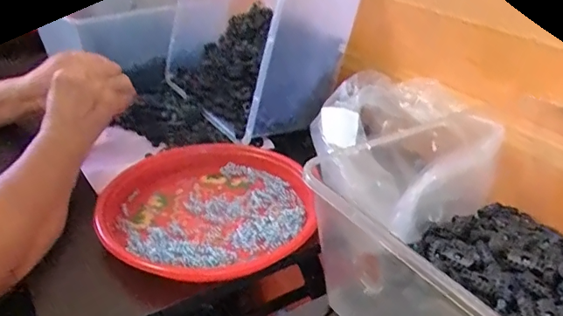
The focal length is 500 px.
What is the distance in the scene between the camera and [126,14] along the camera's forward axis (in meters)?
1.152

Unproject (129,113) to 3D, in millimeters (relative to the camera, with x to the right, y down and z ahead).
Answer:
(-260, -76, 857)

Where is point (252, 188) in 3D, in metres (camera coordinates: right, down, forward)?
(-0.036, 0.038, 0.617)

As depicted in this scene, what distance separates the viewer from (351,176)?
0.581 meters

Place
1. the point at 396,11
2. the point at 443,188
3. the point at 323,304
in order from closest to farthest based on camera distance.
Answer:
the point at 323,304, the point at 443,188, the point at 396,11

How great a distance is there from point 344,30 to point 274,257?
0.399 metres

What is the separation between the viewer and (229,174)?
2.165 ft

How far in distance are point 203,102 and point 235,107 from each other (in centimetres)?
8.4

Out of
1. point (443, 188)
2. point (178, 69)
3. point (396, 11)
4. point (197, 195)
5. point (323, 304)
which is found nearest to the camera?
point (323, 304)

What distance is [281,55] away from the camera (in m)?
0.669

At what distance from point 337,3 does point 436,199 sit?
0.345 m

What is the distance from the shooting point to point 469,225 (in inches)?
19.03

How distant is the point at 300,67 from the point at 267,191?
0.205 m

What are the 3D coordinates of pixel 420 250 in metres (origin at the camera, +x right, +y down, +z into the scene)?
(0.130, 0.086, 0.469)

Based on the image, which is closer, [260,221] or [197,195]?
[260,221]

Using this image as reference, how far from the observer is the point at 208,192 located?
62.6 centimetres

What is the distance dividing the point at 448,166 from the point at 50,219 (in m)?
0.441

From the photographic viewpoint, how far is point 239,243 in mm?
529

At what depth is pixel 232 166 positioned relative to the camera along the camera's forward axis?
2.180ft

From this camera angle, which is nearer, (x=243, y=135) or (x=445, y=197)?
(x=445, y=197)

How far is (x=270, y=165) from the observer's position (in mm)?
689

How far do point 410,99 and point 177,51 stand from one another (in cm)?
53.0
